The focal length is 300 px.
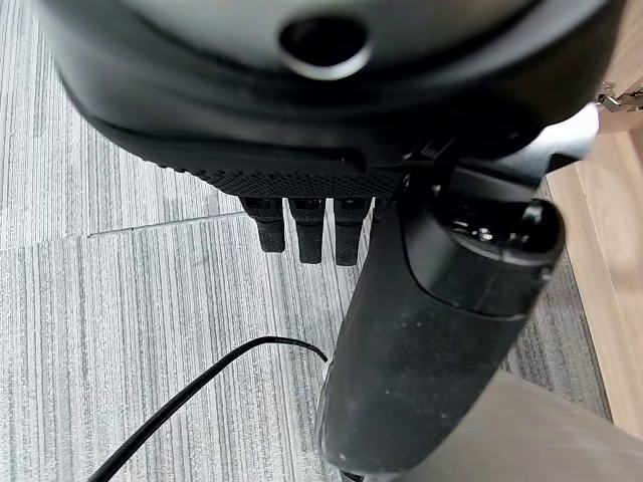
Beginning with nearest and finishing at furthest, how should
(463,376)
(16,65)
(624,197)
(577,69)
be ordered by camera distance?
(577,69), (463,376), (624,197), (16,65)

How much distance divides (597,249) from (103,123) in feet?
2.00

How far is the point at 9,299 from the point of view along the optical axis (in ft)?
1.86

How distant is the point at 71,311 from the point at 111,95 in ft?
2.25

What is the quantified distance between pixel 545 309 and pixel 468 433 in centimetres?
44.9

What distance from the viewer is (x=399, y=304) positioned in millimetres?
76

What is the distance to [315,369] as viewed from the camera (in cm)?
52.8

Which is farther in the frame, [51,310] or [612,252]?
[51,310]

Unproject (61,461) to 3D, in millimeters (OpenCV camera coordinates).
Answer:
(-470, 360, 511)

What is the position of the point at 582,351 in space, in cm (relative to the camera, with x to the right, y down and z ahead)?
(38.8, 15.7, 47.6)

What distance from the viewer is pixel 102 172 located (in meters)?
0.60

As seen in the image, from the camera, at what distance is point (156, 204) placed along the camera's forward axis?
1.925 ft

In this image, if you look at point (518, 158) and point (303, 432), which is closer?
point (518, 158)

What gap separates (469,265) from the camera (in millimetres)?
61

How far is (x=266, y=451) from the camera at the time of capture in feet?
1.66

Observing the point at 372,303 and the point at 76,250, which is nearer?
the point at 372,303

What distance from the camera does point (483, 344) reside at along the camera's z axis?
71 mm

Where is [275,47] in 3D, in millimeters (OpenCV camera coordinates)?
(-10, -33, 49)

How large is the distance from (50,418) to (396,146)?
757 millimetres

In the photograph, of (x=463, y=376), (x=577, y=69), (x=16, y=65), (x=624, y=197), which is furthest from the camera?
(x=16, y=65)

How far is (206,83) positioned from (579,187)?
1.977 feet

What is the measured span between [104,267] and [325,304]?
41.8cm

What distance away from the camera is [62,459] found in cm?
51.1
